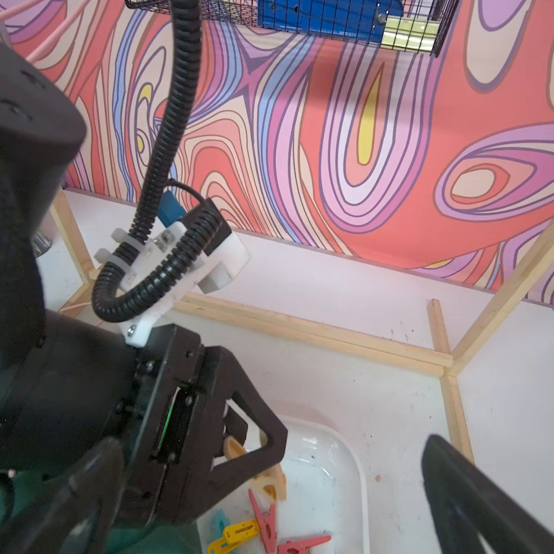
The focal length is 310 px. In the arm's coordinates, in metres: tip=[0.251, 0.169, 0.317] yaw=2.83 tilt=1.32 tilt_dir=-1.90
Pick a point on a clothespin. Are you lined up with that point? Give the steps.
Clothespin: at (266, 520)
Spot straight below the gripper: below the picture
Gap right in the picture ≈ 0.008 m
Gap up in the picture ≈ 0.052 m
Picture right, in the arm's axes = (cos(yaw), sin(yaw)) = (cos(2.83), sin(2.83)) = (-0.952, 0.307)
Picture up, in the arm's axes = (-sin(yaw), cos(yaw)) = (-0.307, -0.952)
Move = gap right × picture right + gap up × picture up = 0.008 × (-0.952, 0.307) + 0.052 × (-0.307, -0.952) = (-0.024, -0.047) m
Goal = tip + move = (0.251, 0.169) + (-0.024, -0.047) = (0.227, 0.122) m
Distance to move = √((-0.024)² + (-0.047)²) = 0.053 m
Lined up (within 0.02 m)? 0.053 ≥ 0.02, so no
